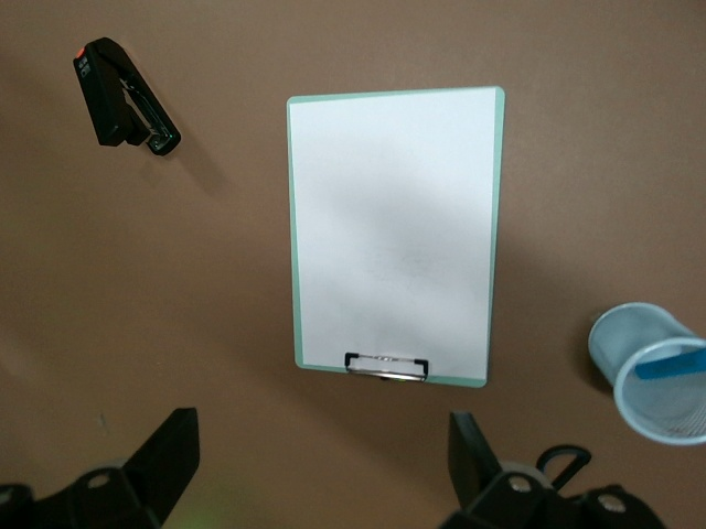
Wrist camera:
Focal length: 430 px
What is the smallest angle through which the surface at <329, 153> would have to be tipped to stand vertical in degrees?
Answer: ~90 degrees
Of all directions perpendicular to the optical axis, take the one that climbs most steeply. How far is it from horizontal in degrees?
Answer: ~19 degrees
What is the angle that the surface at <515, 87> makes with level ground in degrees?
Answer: ~0 degrees
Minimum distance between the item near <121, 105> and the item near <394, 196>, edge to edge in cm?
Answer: ~13.2 centimetres
